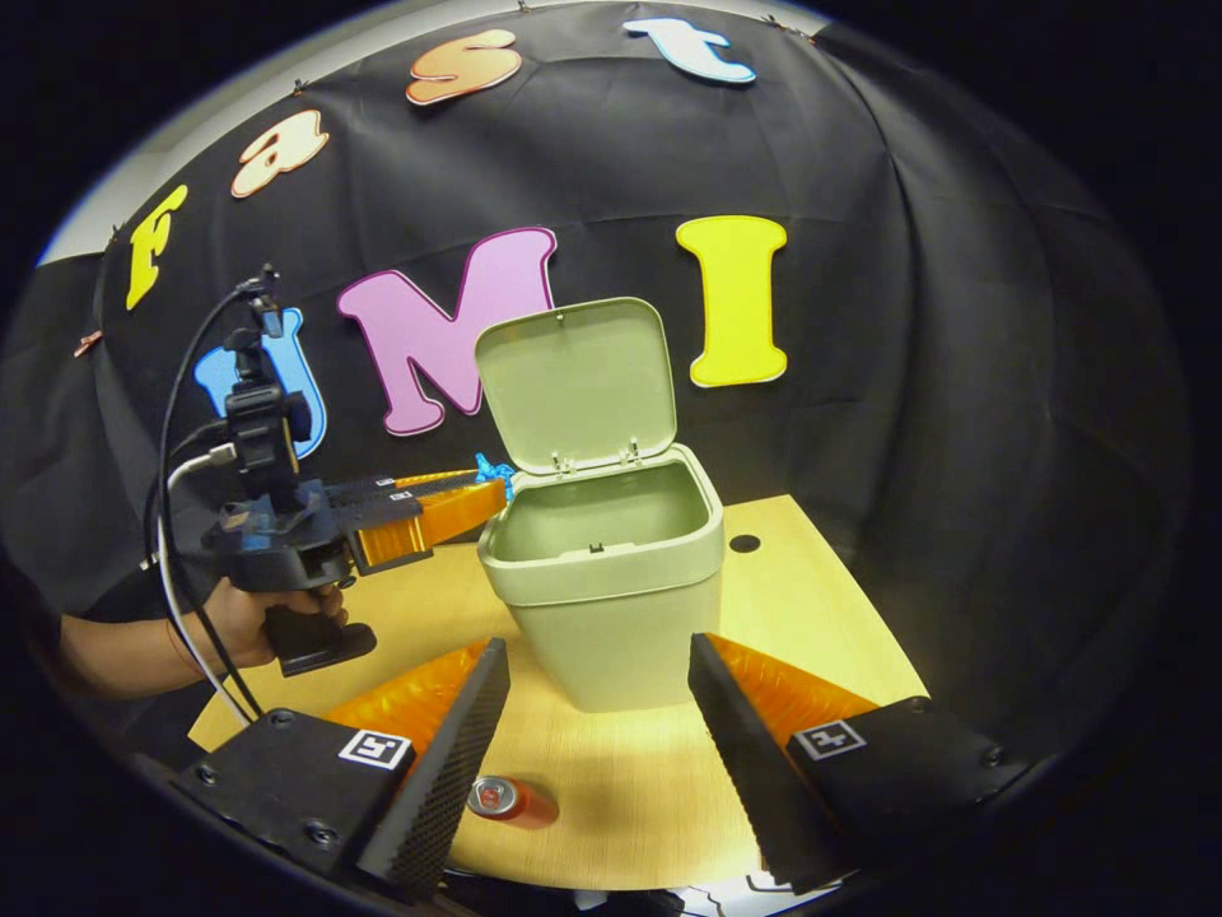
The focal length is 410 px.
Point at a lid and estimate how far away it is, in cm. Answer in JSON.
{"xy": [572, 361], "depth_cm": 37.7}
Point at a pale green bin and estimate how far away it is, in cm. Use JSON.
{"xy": [612, 594], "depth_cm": 27.8}
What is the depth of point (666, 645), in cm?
31.5
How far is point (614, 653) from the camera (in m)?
0.323
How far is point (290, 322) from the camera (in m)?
0.501
